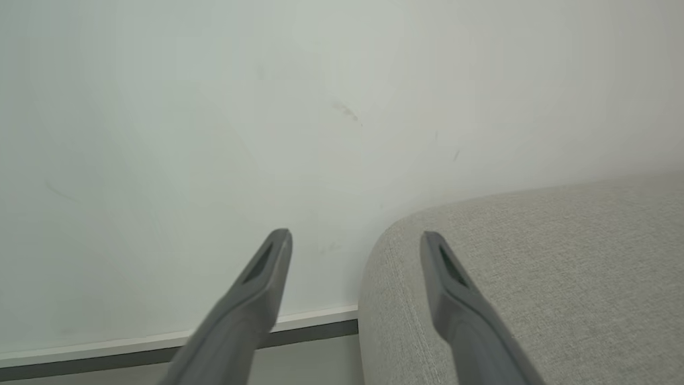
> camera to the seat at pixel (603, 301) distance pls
Approximately 7.9 in.
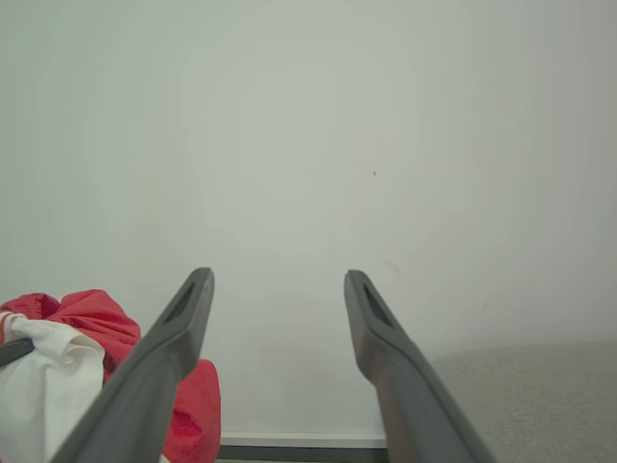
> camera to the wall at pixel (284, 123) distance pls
Approximately 22.3 in.
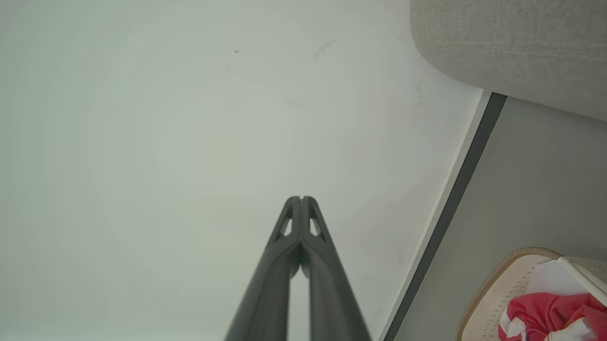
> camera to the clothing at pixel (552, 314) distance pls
Approximately 12.5 in.
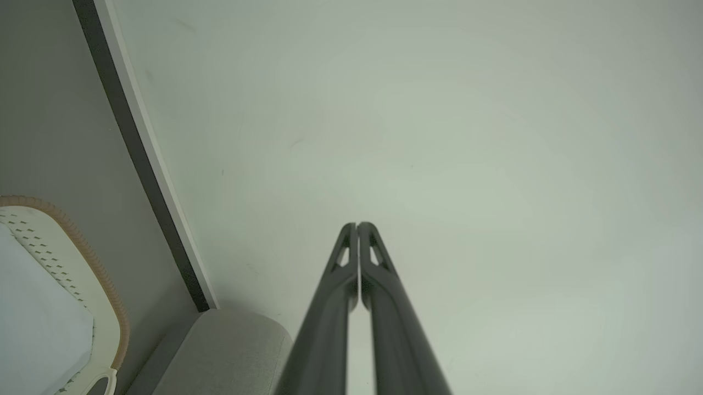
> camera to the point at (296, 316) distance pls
Approximately 32.4 in.
